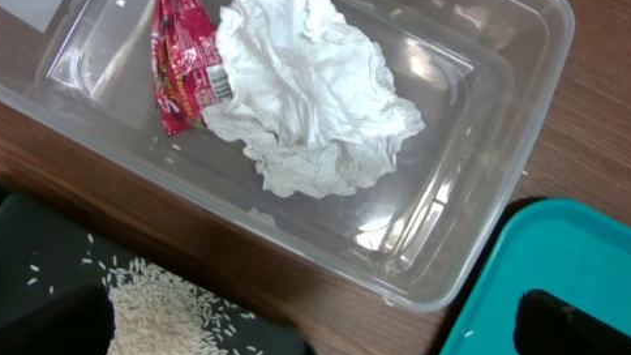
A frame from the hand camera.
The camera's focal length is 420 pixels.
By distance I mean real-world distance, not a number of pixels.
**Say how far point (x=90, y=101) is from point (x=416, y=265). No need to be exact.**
approx 11 in

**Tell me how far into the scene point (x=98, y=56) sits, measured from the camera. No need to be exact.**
The depth is 13 in.

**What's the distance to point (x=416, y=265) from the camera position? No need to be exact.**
Roughly 12 in from the viewpoint.

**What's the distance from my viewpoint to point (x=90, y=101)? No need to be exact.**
The camera is 12 in from point (x=90, y=101).

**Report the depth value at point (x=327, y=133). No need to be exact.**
Somewhere near 11 in.

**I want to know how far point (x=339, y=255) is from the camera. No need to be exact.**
Looks like 12 in.

